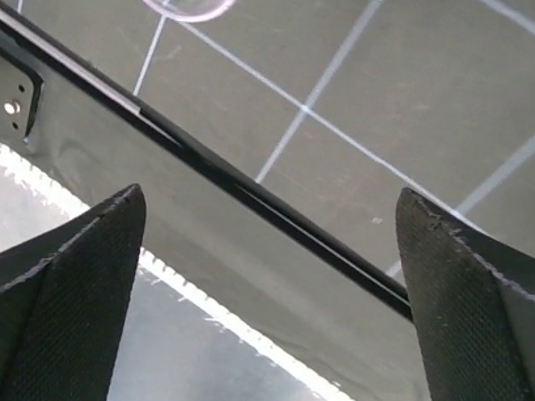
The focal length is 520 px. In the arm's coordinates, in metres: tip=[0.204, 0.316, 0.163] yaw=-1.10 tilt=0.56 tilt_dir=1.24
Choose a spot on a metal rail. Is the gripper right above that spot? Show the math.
Metal rail: at (186, 150)
Where the gripper would land: (386, 51)
Error right in the image ≈ -0.135 m
Error up in the image ≈ -0.093 m
Image right, in the arm's axes = (cos(yaw), sin(yaw)) = (cos(-1.10), sin(-1.10)) = (0.454, -0.891)
Image up, in the arm's axes = (-sin(yaw), cos(yaw)) = (0.891, 0.454)
Move = error right × image right + error up × image up = -0.135 × (0.454, -0.891) + (-0.093) × (0.891, 0.454) = (-0.144, 0.078) m
Goal = tip + move = (0.204, 0.316) + (-0.144, 0.078) = (0.060, 0.394) m
Distance to move = √((-0.144)² + 0.078²) = 0.164 m
Lined up (within 0.02 m)? 0.164 ≥ 0.02, so no
